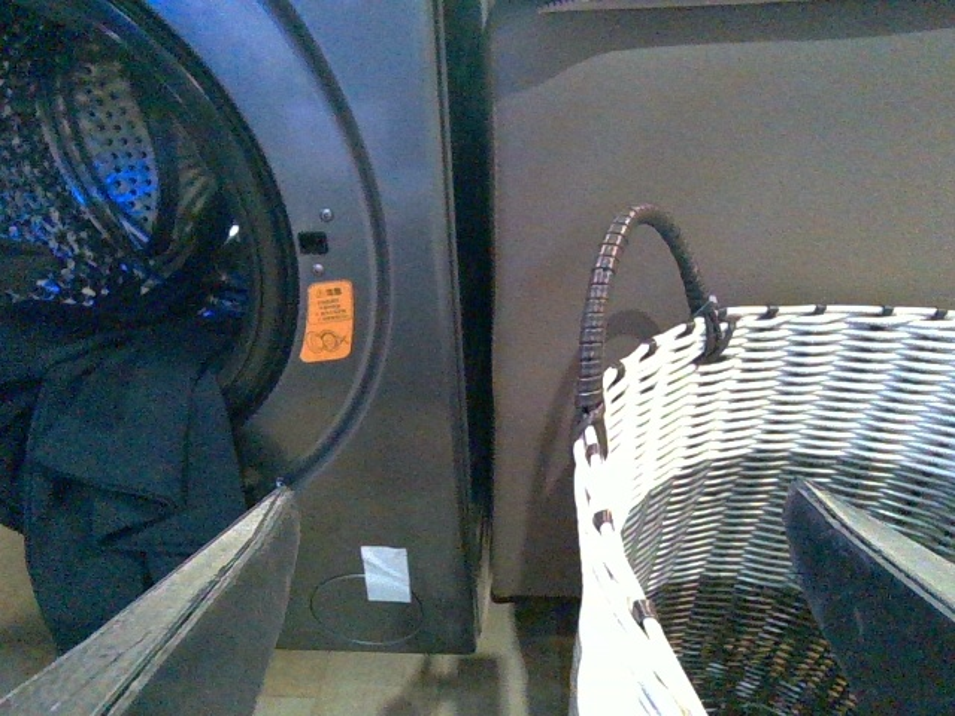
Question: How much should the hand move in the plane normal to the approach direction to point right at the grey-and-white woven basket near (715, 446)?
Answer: It's 16.0 cm to the right and 19.1 cm down.

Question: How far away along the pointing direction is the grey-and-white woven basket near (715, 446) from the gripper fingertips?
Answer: It's 26.0 cm.

